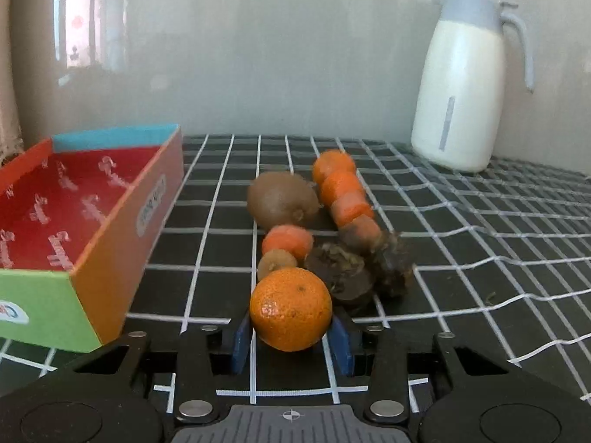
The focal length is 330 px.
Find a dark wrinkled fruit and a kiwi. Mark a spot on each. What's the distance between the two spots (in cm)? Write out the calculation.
Dark wrinkled fruit: at (344, 272), depth: about 18.6 cm
Kiwi: at (281, 197), depth: about 23.6 cm
Difference across the image: about 6.2 cm
Depth difference = 23.6 - 18.6 = 5.0 cm
Straight-line distance = sqrt(difference across the image^2 + depth difference^2) = sqrt(6.2^2 + 5.0^2) = 8.0 cm
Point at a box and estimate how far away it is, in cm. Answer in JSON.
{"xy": [48, 248], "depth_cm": 21.4}
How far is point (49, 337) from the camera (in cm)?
13.3
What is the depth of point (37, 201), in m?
0.271
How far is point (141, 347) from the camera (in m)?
0.083
